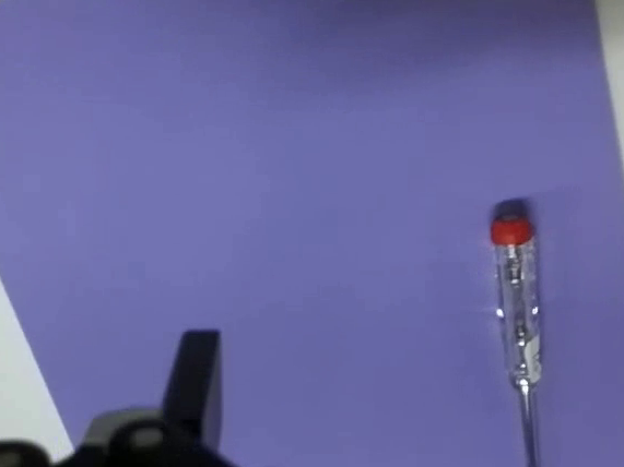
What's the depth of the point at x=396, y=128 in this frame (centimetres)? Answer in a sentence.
From where the picture was taken, the point at x=396, y=128 is about 31.7 centimeters away.
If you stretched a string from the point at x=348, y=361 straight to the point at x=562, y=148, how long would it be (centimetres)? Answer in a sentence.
distance from the point at x=348, y=361 to the point at x=562, y=148 is roughly 12.4 centimeters
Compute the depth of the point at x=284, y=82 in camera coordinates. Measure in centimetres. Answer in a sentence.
The camera sees the point at x=284, y=82 at a depth of 31.4 centimeters.
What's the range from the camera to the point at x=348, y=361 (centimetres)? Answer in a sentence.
The image puts the point at x=348, y=361 at a depth of 34.6 centimeters.
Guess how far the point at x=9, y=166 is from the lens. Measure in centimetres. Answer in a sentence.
The distance from the camera to the point at x=9, y=166 is 33.0 centimeters.
